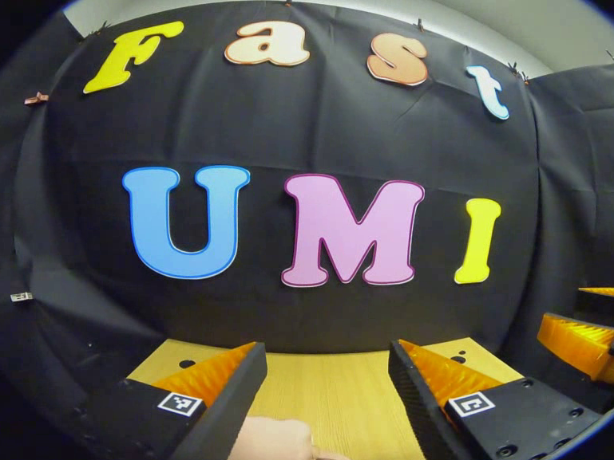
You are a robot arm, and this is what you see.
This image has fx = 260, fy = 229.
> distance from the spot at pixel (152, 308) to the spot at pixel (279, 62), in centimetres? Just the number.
92.2
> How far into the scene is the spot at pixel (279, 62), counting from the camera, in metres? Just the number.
0.603
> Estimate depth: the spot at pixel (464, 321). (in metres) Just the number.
0.704
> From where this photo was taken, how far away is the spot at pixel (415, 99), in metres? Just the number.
0.628
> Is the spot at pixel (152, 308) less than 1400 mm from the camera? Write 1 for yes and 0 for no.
1
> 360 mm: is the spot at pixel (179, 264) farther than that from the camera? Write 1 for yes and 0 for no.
1
